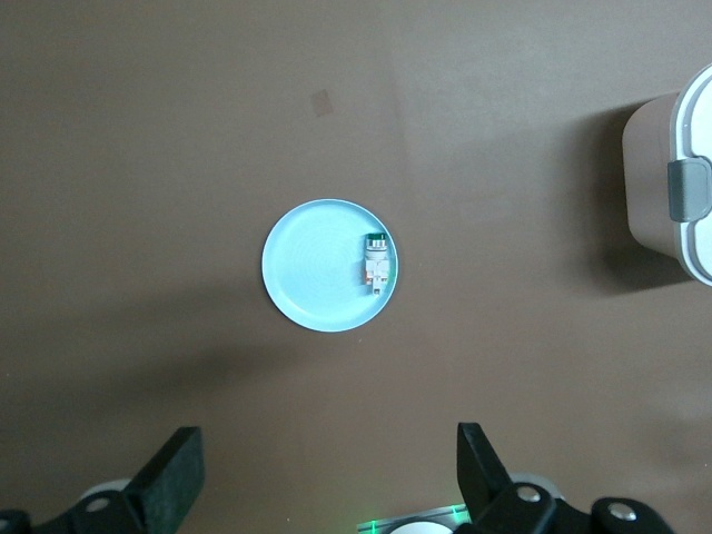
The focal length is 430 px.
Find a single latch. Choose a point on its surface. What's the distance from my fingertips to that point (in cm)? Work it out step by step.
Where the fingertips would meet: pixel (332, 434), depth: about 16.4 cm
Single latch: pixel (673, 184), depth: about 44.6 cm
Ahead = object depth - fingertip depth = 44.6 - 16.4 = 28.2 cm
Right of the fingertips: about 33.9 cm
Down from the fingertips: about -15.4 cm
Total distance = sqrt(ahead^2 + right^2 + down^2) = sqrt(28.2^2 + 33.9^2 + (-15.4)^2) = 46.7 cm
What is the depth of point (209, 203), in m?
0.582
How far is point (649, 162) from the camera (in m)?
0.497
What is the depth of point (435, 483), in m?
0.682
